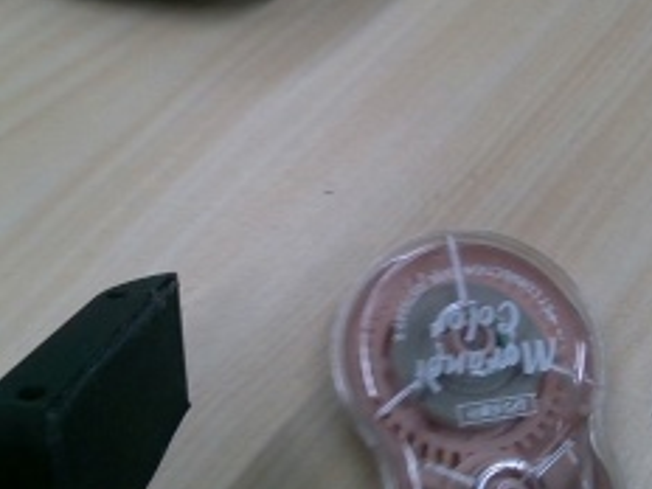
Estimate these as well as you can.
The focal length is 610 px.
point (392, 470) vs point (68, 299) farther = point (68, 299)
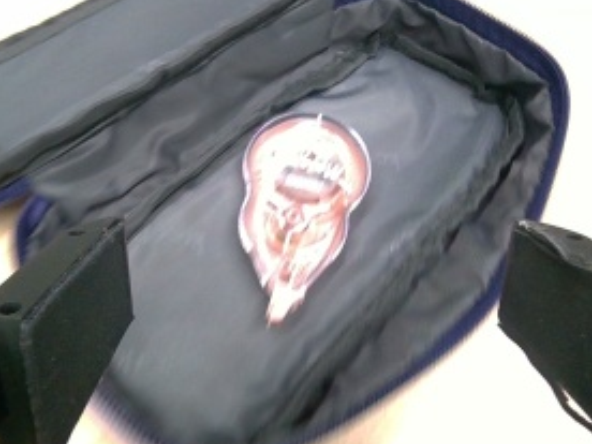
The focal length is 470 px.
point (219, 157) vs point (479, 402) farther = point (219, 157)
